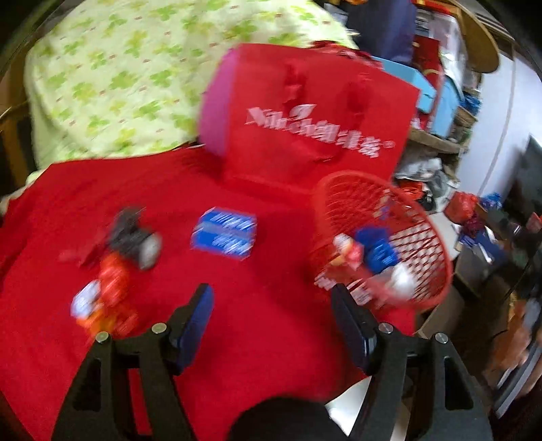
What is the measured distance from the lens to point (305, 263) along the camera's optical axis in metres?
0.355

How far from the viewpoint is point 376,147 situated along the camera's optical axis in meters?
0.331

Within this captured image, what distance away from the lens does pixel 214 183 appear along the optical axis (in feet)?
1.613

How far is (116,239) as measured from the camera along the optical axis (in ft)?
0.929

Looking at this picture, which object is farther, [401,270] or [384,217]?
[384,217]

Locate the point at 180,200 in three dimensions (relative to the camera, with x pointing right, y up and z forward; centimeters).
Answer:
(-20.5, 7.3, 43.7)

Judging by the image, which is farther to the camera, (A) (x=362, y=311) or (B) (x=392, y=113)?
(B) (x=392, y=113)

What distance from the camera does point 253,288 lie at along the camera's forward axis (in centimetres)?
30.5

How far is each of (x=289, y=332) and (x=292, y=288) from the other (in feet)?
0.240

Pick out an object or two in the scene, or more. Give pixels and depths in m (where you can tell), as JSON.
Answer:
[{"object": "red-and-white wrapper", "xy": [102, 298], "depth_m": 0.214}, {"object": "blue-and-white box", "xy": [224, 233], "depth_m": 0.330}, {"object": "green clover-print quilt", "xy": [112, 78]}, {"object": "red mesh basket", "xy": [423, 217]}, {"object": "red cloth", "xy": [271, 271], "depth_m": 0.332}]

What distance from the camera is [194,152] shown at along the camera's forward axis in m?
0.651

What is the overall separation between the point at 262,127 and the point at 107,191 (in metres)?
0.454

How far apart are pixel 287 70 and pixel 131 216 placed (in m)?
0.355

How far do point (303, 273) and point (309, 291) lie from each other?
0.034m

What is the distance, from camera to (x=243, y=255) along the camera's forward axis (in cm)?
34.2

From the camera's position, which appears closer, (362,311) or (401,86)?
(362,311)

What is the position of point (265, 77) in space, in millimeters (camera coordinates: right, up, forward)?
(-9, 281, 302)

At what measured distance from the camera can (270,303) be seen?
0.954ft
